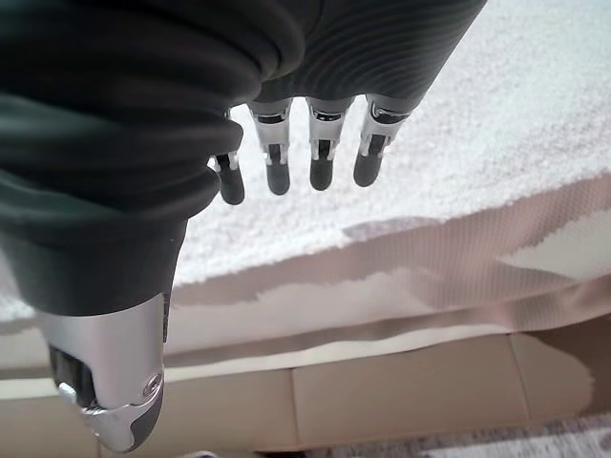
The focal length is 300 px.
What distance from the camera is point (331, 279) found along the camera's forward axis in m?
0.231

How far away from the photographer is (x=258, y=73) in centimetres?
6.6

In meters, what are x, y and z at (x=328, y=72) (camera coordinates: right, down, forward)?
(0.011, -0.048, 0.085)

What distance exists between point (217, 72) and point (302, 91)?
46 millimetres

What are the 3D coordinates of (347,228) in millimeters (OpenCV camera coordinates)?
(37, -9, 198)

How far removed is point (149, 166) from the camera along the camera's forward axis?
2.07 inches

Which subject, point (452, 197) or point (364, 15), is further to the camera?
point (452, 197)

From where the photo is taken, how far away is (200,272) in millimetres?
215

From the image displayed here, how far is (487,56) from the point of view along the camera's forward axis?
21.8 cm

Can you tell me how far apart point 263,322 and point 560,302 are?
278mm

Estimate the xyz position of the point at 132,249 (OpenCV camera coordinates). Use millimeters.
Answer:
(-29, 1, 56)

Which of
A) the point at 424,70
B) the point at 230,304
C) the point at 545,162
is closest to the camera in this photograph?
the point at 424,70

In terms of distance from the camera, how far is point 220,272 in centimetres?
21.6

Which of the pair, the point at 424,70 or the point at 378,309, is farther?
the point at 378,309

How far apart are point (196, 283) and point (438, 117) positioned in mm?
205

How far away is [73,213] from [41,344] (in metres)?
0.313

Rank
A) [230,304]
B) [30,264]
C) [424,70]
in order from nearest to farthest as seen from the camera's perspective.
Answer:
[30,264] → [424,70] → [230,304]

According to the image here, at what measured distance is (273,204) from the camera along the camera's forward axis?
0.672 ft

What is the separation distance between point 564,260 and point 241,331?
270 millimetres

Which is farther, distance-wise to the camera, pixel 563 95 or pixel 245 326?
pixel 245 326

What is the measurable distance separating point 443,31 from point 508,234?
0.187m

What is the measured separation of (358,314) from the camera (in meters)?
0.273

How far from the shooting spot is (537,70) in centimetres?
20.8
